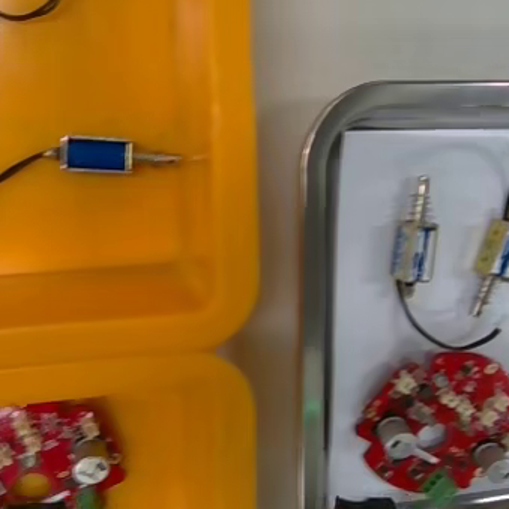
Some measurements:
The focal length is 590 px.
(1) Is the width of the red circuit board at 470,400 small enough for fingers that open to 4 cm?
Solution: Nope.
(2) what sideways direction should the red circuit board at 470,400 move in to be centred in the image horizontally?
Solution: Left.
